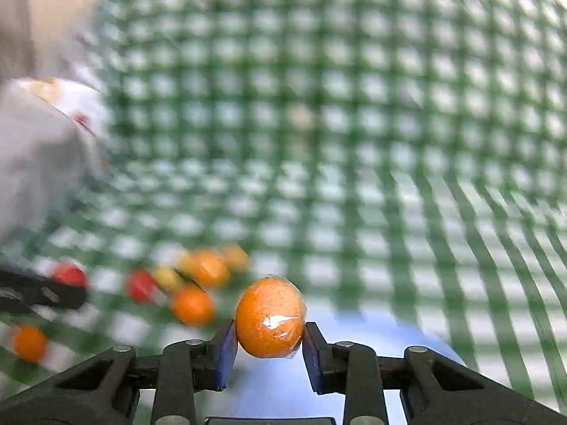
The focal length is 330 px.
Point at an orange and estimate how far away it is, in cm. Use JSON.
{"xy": [269, 316], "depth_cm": 13.8}
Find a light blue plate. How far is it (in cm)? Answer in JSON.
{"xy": [267, 388], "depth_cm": 25.7}
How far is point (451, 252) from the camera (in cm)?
38.7
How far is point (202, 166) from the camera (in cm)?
57.4
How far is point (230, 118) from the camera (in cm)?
54.3
